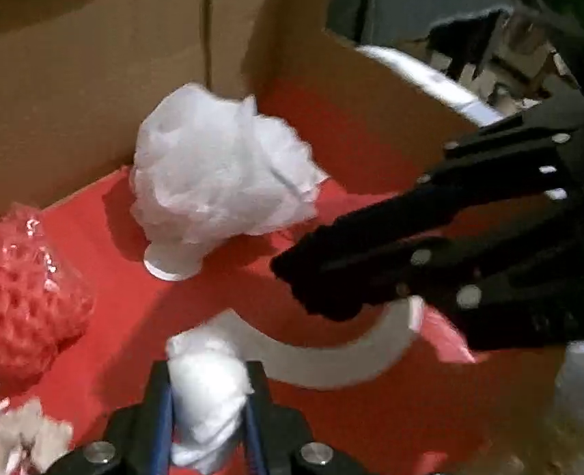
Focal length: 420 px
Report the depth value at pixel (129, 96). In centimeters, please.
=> Approximately 21.9 centimeters
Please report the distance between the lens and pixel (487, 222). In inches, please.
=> Approximately 9.2 inches
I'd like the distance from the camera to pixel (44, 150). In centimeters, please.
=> Approximately 19.5 centimeters
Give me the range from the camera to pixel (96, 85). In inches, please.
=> Approximately 7.8 inches
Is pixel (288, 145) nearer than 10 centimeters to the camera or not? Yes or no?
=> No
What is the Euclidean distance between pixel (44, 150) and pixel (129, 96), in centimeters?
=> Approximately 5.8 centimeters
